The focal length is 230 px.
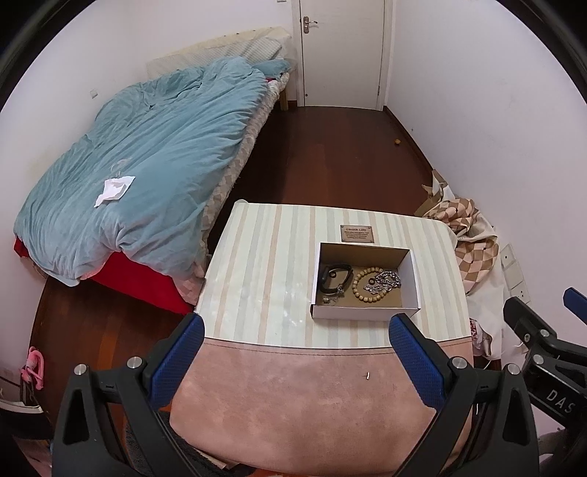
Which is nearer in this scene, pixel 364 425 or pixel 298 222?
pixel 364 425

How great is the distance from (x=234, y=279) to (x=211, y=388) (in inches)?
8.71

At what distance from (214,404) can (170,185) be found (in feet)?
1.46

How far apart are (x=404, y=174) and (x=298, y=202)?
773 mm

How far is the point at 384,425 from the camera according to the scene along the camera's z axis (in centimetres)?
26.5

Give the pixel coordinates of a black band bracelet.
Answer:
(336, 279)

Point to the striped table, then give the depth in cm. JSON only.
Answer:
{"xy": [264, 272], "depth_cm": 45.0}

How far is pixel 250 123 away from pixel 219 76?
0.70 meters

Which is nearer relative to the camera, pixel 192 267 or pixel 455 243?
pixel 192 267

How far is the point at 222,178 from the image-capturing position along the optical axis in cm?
63.5

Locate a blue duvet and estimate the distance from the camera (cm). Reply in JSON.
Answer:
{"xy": [154, 158], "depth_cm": 46.1}

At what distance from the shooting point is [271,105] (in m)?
1.13

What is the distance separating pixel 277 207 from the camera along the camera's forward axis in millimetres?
554

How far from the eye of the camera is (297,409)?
0.30 metres

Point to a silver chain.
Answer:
[387, 281]

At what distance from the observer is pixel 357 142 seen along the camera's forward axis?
1569 mm

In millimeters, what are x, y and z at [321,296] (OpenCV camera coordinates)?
(49, 88, 411)

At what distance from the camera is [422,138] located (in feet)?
4.32

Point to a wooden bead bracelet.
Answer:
(361, 294)

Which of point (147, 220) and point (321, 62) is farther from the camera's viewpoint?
point (321, 62)

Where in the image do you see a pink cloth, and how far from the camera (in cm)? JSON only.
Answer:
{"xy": [305, 396], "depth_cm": 31.0}

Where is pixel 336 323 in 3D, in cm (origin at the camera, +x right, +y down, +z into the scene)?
(7.5, 13.3, 38.2)

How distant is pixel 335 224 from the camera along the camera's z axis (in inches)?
20.15
